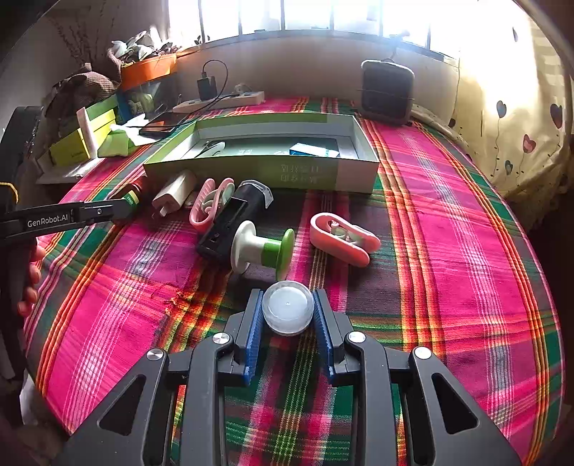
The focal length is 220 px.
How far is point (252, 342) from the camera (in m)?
0.080
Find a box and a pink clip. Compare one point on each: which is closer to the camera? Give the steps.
Box: pixel (260, 141), depth ≈ 28.6 cm
Pink clip: pixel (343, 240), depth ≈ 14.4 cm
Depths: 14.4 < 28.6
Answer: pink clip
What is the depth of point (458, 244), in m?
0.152
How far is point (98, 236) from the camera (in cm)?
17.6
